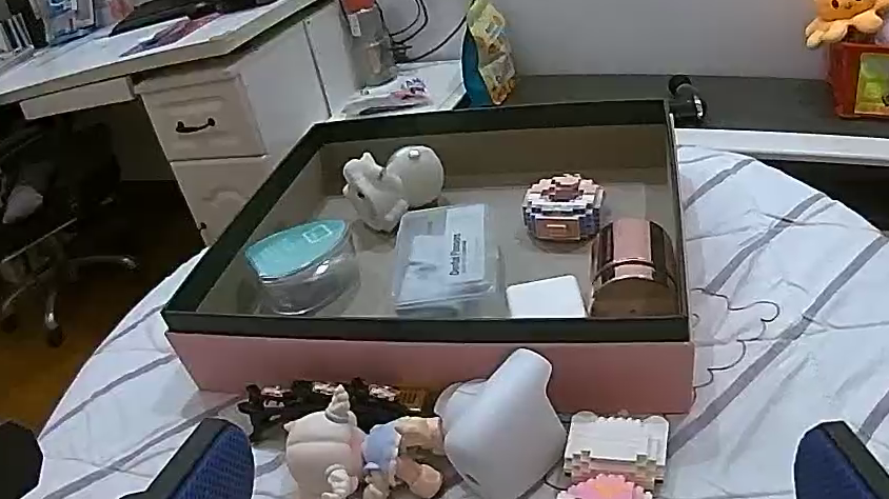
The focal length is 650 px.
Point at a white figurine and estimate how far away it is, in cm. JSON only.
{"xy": [412, 180], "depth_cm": 44.6}
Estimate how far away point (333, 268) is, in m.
0.382
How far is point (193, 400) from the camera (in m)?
0.341
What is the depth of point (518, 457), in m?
0.259
